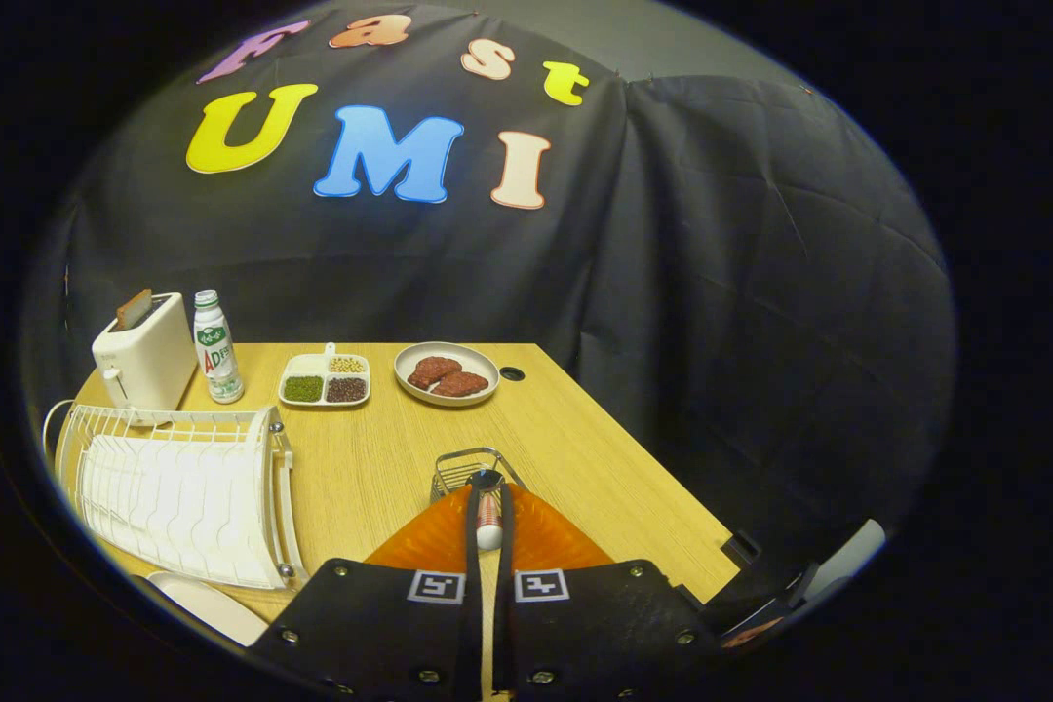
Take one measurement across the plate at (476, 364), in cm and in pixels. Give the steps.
Real span ≈ 19.4 cm
Edges: (396, 374), (499, 374)
Span in pixels = 499 - 396 = 103 px
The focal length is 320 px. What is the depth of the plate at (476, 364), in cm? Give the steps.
Depth = focal length × real span / span in pixels = 320 × 19.4 / 103 = 60.3 cm
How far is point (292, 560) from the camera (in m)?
0.193
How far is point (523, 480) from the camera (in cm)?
38.1
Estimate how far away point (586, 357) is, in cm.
103.4
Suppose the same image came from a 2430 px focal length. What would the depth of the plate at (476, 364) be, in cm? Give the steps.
Depth = focal length × real span / span in pixels = 2430 × 19.4 / 103 = 457.7 cm
